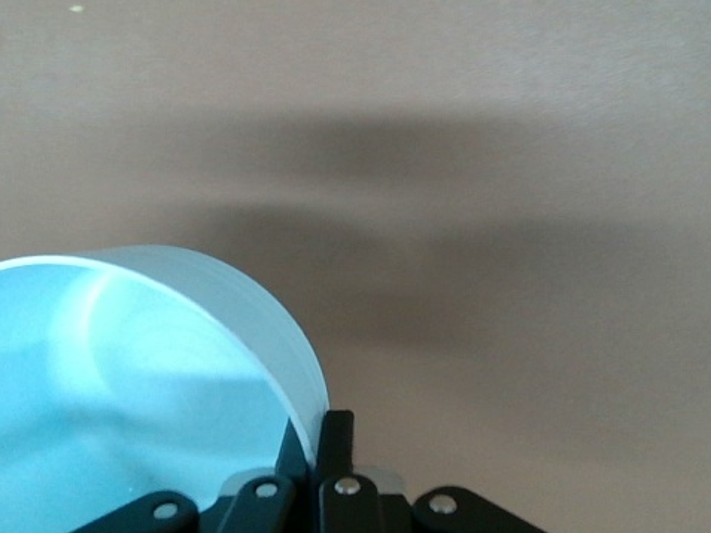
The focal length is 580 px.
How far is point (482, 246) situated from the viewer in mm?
278

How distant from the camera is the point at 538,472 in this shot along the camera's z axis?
0.305 m

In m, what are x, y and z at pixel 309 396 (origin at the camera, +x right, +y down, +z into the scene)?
(-0.011, 0.032, 0.146)

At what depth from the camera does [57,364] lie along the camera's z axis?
0.193 metres

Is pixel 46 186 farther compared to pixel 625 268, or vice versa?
pixel 46 186

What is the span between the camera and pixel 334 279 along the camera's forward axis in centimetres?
30.0

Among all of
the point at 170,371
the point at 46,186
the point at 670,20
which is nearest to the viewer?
the point at 170,371

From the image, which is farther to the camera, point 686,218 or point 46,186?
point 46,186

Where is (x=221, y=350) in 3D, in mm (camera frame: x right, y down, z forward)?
(-44, 27, 190)

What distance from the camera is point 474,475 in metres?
0.313

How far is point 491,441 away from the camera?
305mm

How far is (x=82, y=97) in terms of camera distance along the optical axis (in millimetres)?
306

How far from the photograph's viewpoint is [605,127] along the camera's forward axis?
251 millimetres

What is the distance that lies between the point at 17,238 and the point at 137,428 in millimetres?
198

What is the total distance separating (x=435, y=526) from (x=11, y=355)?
142 mm

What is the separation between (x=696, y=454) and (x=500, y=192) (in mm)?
161

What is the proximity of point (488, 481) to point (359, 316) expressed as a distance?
11.2 centimetres

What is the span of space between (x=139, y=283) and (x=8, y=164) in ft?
0.667

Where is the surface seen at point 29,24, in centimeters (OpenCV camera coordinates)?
(-17.5, -13.0, 30.1)

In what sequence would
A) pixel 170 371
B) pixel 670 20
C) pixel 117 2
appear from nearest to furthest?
pixel 170 371 < pixel 670 20 < pixel 117 2

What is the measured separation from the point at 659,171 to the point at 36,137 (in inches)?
12.70

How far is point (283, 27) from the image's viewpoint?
0.271 meters

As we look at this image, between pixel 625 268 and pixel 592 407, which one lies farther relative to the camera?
pixel 592 407
